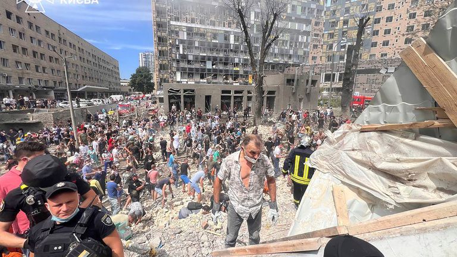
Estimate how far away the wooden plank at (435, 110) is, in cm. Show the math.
Edges: (415, 108), (448, 119)
True size ~ 41.2 cm
Size in the image = sqrt((448 - 415)**2 + (119 - 108)**2) = 35 px
Focal length ~ 200 px
Depth = focal length * true size / size in the image = 200 * 41.2 / 35 = 235.4 cm
